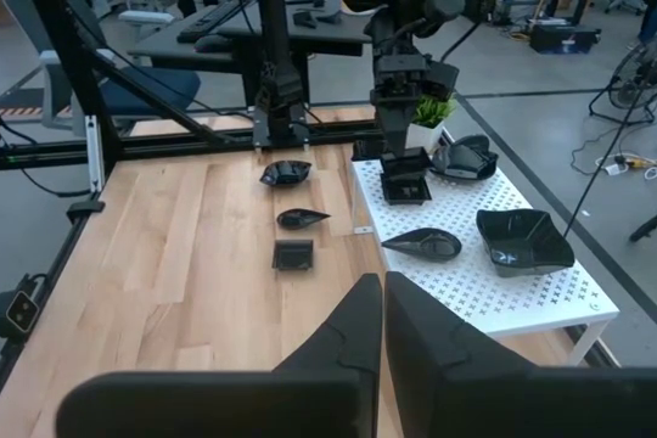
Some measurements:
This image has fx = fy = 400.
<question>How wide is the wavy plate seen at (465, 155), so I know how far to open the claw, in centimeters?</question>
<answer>9.1 cm</answer>
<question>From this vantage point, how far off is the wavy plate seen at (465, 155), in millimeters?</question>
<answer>564 mm</answer>
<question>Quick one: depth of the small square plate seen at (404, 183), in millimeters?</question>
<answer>548 mm</answer>
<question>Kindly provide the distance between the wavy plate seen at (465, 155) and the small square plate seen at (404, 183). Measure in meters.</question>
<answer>0.100 m</answer>
